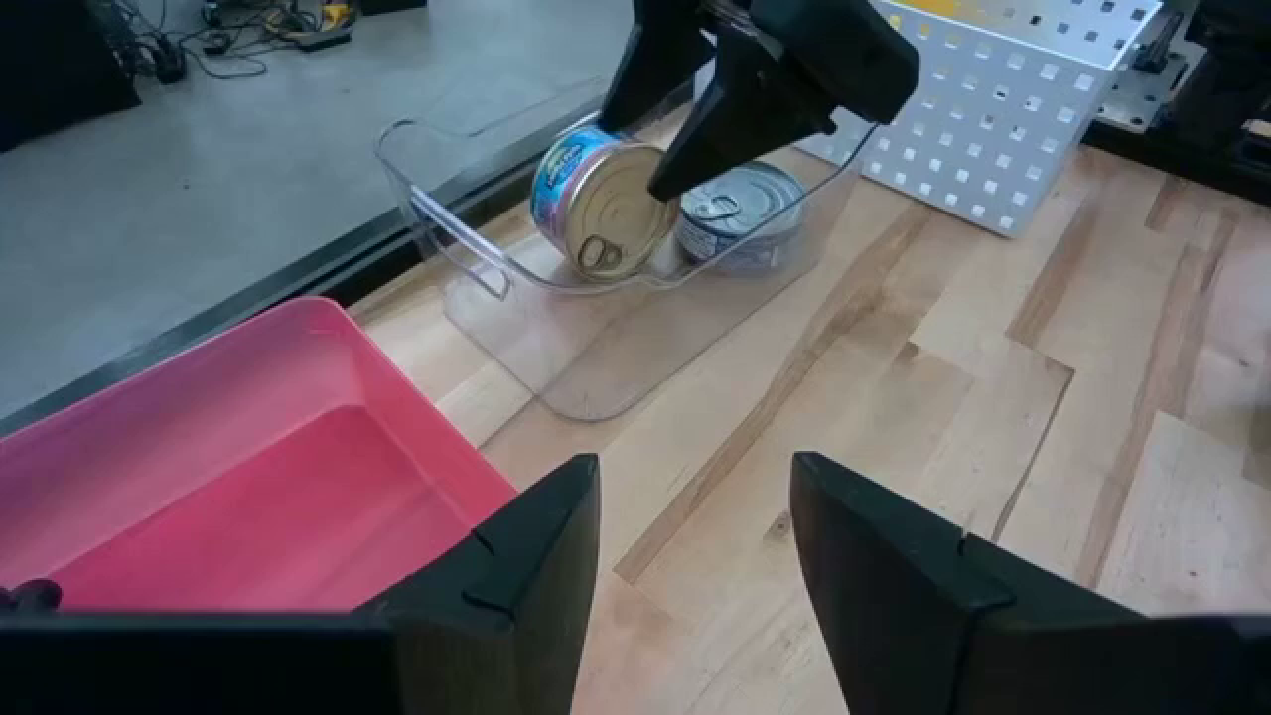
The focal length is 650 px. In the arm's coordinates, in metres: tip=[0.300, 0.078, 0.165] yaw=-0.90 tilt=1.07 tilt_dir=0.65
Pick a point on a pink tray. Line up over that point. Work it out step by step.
Pink tray: pixel (259, 483)
Spot straight below the gripper: below the picture
Error right in the picture ≈ -0.188 m
Error up in the picture ≈ 0.101 m
Picture right, in the arm's axes = (cos(yaw), sin(yaw)) = (cos(-0.90), sin(-0.90)) = (0.622, -0.783)
Picture up, in the arm's axes = (-sin(yaw), cos(yaw)) = (0.783, 0.622)
Move = error right * picture right + error up * picture up = -0.188 * (0.622, -0.783) + 0.101 * (0.783, 0.622) = (-0.038, 0.210) m
Target = tip + move = (0.300, 0.078) + (-0.038, 0.210) = (0.262, 0.288) m
Length of the move = sqrt((-0.038)^2 + 0.210^2) = 0.213 m
Lined up already (within 0.02 m)? 0.213 >= 0.02, so no
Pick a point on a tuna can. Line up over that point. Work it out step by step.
Tuna can: pixel (747, 195)
Spot straight below the gripper: below the picture
Error right in the picture ≈ 0.061 m
Error up in the picture ≈ 0.296 m
Picture right, in the arm's axes = (cos(yaw), sin(yaw)) = (cos(-0.90), sin(-0.90)) = (0.622, -0.783)
Picture up, in the arm's axes = (-sin(yaw), cos(yaw)) = (0.783, 0.622)
Move = error right * picture right + error up * picture up = 0.061 * (0.622, -0.783) + 0.296 * (0.783, 0.622) = (0.270, 0.136) m
Target = tip + move = (0.300, 0.078) + (0.270, 0.136) = (0.570, 0.214) m
Length of the move = sqrt(0.270^2 + 0.136^2) = 0.302 m
Lined up already (within 0.02 m)? 0.302 >= 0.02, so no
